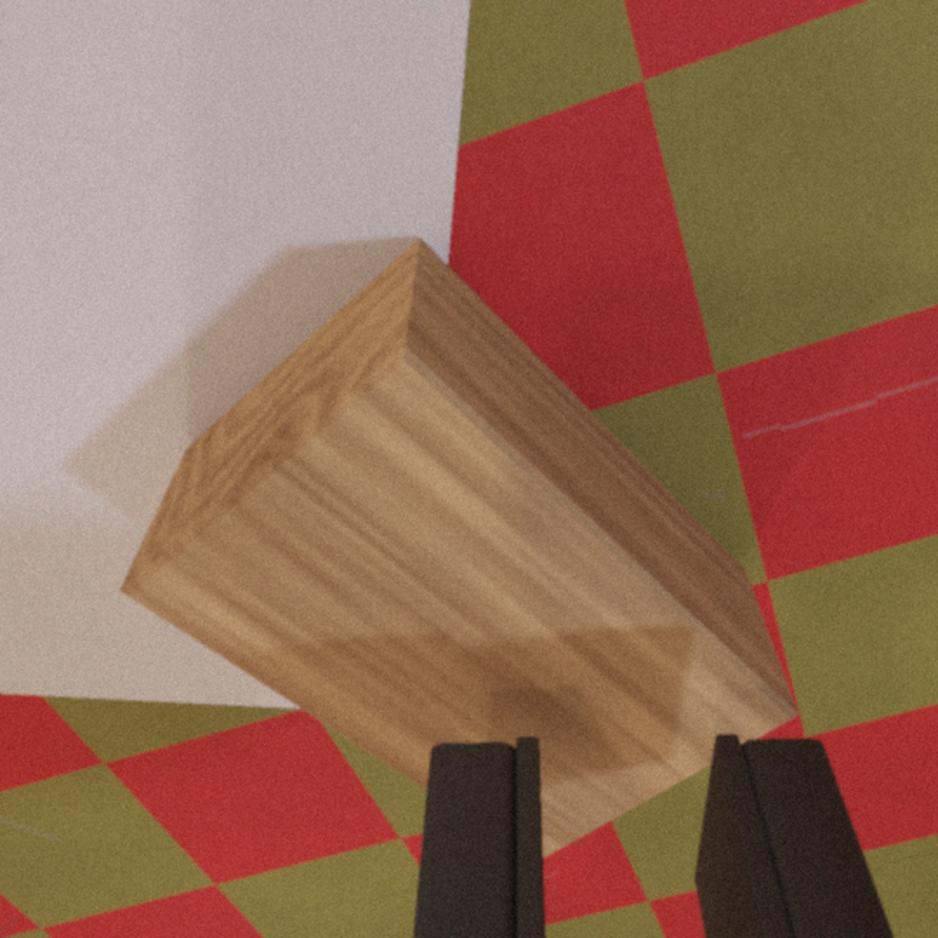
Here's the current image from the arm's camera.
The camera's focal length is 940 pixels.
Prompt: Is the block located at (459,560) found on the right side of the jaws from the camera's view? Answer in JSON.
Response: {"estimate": false}

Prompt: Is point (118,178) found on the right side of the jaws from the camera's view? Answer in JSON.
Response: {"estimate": false}

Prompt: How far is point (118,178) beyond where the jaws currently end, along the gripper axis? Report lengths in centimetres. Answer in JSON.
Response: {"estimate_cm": 4.1}

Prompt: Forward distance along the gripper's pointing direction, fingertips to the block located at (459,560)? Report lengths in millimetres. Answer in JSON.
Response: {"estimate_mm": 15}

